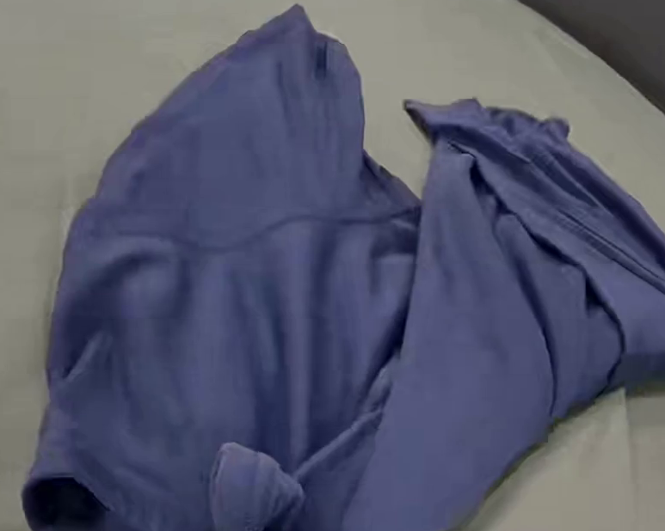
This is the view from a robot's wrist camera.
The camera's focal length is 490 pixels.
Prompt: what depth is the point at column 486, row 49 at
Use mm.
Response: Maybe 667 mm.

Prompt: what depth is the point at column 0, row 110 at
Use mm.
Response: Maybe 257 mm.

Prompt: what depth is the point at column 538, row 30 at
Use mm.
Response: Maybe 986 mm.

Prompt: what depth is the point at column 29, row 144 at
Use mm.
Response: Maybe 241 mm.

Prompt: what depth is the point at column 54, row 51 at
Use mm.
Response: Maybe 327 mm.

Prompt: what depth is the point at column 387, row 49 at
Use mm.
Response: Maybe 515 mm.

